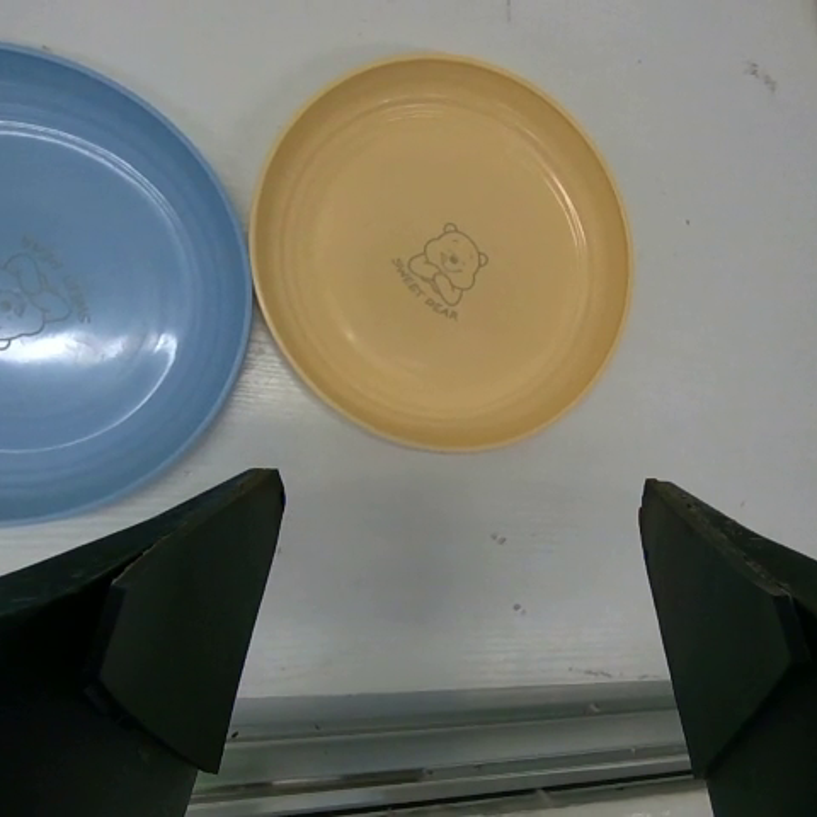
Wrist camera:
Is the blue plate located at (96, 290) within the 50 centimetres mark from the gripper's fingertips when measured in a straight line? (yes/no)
yes
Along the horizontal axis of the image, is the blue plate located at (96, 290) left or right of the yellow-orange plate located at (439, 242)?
left
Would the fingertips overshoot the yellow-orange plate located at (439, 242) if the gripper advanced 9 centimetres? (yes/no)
no
